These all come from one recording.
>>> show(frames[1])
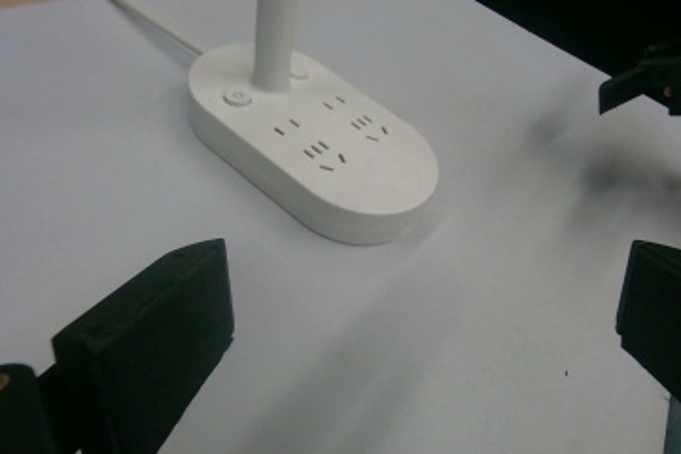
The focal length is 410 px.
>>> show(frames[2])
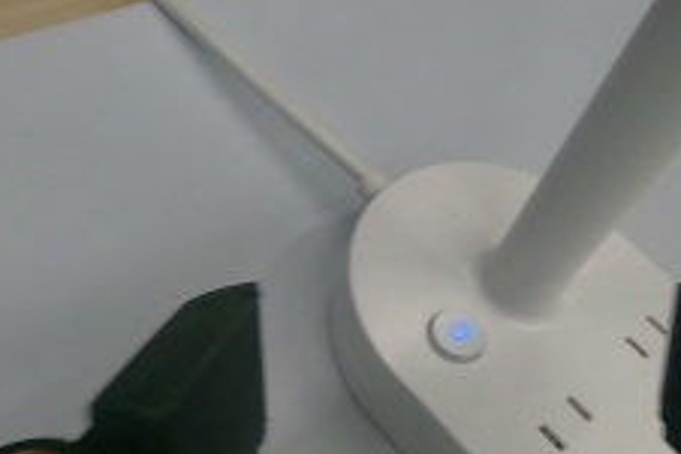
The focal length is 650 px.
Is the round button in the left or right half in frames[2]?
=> right
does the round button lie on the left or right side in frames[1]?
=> left
